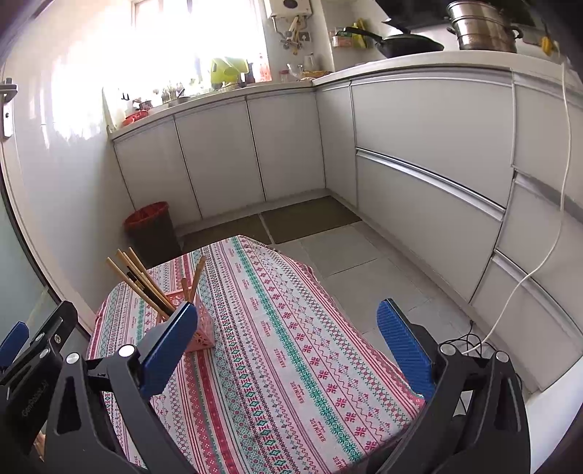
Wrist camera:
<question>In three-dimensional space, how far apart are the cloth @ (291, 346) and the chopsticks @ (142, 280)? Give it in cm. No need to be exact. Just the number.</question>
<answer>28</answer>
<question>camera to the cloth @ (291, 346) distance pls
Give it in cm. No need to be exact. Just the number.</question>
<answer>36</answer>
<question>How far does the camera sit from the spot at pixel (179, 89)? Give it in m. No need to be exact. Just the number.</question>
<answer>1.29</answer>
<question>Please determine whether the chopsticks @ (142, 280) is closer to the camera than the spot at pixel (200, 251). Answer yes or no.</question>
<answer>Yes.</answer>
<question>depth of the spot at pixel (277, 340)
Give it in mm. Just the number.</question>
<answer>373</answer>
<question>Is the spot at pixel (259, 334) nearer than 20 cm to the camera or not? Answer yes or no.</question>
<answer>No.</answer>
